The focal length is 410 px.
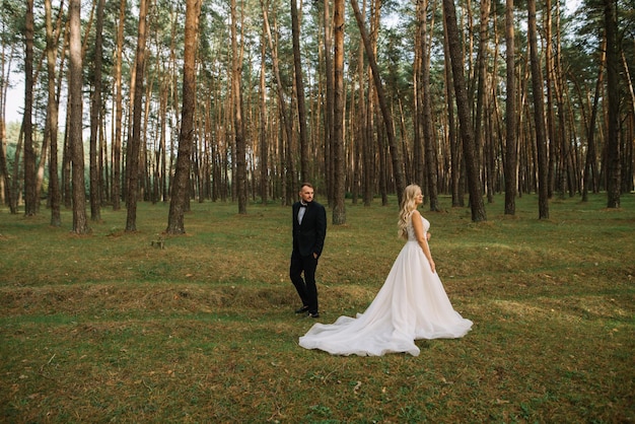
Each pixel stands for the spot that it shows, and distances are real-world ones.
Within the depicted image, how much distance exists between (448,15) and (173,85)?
27724 millimetres

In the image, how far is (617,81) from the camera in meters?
17.3

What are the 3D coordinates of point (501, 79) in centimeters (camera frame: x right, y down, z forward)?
(1602, -1152, 3584)

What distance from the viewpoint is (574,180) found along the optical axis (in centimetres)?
3114

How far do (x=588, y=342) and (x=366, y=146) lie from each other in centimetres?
2002

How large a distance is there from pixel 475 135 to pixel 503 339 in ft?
58.8

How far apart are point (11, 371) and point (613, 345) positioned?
7217mm

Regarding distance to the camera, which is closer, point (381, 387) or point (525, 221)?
point (381, 387)

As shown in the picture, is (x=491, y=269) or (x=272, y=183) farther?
(x=272, y=183)

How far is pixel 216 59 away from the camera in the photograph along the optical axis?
121 feet

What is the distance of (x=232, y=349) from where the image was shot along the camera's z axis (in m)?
5.27

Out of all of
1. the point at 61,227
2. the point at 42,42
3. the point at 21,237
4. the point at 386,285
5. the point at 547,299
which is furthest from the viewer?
the point at 42,42

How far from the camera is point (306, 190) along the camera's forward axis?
21.7 feet

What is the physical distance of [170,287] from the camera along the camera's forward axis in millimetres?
7988

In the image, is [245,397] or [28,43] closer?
[245,397]

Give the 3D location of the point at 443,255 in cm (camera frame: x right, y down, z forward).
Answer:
(320, 109, 1044)

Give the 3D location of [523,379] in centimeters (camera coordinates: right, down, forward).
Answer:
(218, 177, 435)

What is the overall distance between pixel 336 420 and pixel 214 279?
5757 millimetres

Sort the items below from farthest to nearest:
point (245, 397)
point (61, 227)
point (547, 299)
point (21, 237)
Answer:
point (61, 227) > point (21, 237) > point (547, 299) > point (245, 397)

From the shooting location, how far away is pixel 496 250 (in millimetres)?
10602

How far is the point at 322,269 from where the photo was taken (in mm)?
9719

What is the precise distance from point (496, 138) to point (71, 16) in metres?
44.9

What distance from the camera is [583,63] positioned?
2642 centimetres
